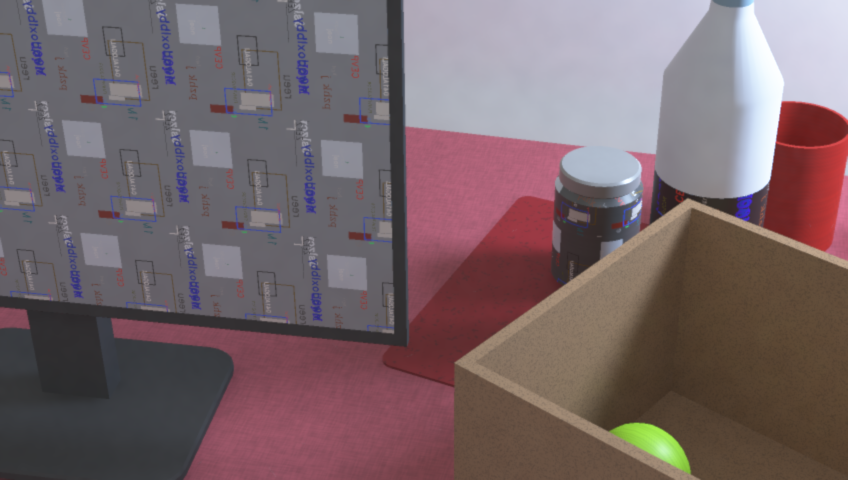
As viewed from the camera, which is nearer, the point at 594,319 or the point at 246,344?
the point at 594,319

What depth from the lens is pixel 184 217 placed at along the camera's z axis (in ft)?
3.15

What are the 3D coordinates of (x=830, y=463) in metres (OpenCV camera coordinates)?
(0.295, 0.162, 1.010)

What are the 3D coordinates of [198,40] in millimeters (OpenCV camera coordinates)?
(-144, -127, 886)

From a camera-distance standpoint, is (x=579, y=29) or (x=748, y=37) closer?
(x=748, y=37)

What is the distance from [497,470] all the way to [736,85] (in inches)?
13.31

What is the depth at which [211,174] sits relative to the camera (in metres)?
0.94

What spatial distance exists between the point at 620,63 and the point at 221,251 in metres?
0.65

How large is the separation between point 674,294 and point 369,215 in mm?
248

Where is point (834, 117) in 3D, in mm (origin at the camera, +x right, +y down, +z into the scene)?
(368, -110, 1248)

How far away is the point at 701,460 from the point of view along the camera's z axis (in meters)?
1.02

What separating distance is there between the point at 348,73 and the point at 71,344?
13.20 inches

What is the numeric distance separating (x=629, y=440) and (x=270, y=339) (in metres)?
0.35

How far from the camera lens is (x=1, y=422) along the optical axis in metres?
1.05

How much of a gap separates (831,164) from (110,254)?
24.40 inches

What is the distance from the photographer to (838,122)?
4.085 feet

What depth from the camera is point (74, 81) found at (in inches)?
36.15

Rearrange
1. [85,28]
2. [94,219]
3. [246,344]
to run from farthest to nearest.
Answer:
[246,344] > [94,219] > [85,28]

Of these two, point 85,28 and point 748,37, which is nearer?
point 85,28

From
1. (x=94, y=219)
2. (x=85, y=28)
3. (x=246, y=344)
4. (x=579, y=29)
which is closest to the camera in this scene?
(x=85, y=28)

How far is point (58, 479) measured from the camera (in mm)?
1004

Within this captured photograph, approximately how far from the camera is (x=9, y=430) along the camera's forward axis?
104.7 cm

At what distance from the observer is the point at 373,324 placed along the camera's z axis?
38.68 inches
